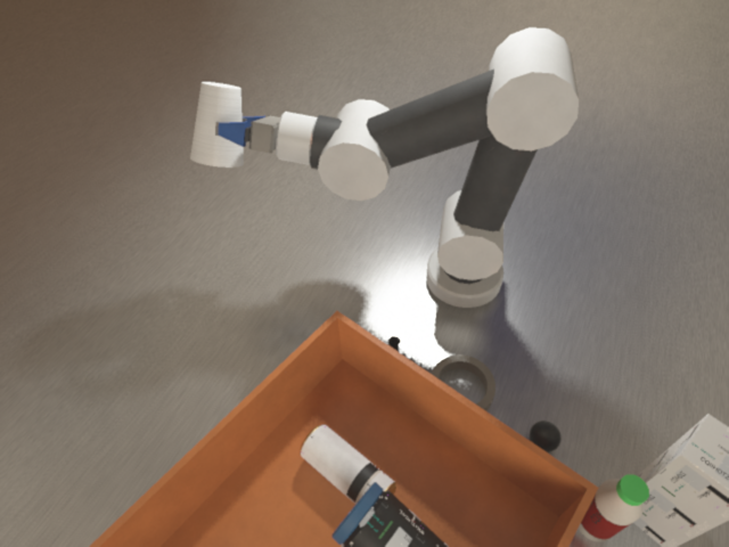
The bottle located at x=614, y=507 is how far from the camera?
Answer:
Roughly 56.0 cm.
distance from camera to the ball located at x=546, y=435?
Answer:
Looks like 68.3 cm.
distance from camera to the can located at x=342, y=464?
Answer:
I'd say 65.2 cm.
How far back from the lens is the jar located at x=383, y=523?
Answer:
It's roughly 54.4 cm from the lens.
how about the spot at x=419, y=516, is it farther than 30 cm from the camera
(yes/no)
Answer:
Yes
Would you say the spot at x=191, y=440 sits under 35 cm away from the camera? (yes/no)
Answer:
No
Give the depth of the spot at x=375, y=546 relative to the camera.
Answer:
It's roughly 53.5 cm from the lens.
